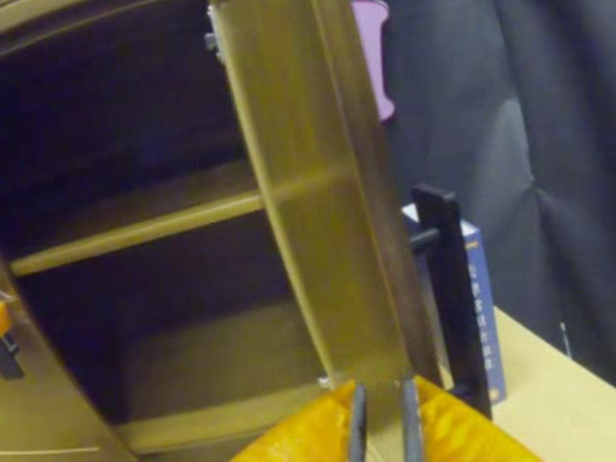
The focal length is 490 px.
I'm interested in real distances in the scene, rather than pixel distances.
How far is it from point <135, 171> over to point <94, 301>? Approximately 29.3 centimeters.
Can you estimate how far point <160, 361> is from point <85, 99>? Best guess: 44.9 centimeters.
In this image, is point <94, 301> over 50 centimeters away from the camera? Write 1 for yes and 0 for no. 1
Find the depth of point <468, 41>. Roughly 97.7 centimeters.
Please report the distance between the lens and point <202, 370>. 66.2 centimeters from the camera.
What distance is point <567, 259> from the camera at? Somewhere near 98.6 centimeters.
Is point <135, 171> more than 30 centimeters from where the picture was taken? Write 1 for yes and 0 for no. 1
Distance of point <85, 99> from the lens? 60.6 centimeters.
